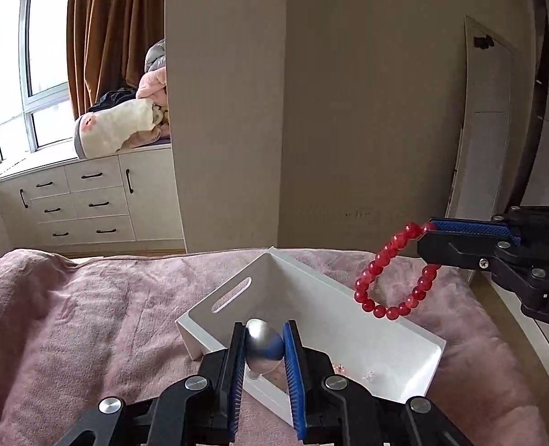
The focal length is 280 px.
1. Estimate the camera's range to the beige wall at (348,107).
(A) 17.8 inches
(B) 37.6 inches
B
2. Estimate the camera's range to the pink blanket-covered bed at (30,335).
(A) 12.8 inches
(B) 6.7 inches
A
3. Estimate the camera's range to the spot at (155,233).
(A) 219.1 inches
(B) 56.4 inches
(C) 111.2 inches
B
4. Estimate the camera's range to the silver pearl-like bead at (261,344).
(A) 7.4 inches
(B) 4.2 inches
B
5. Estimate the camera's range to the spot at (343,261).
(A) 21.5 inches
(B) 41.7 inches
A
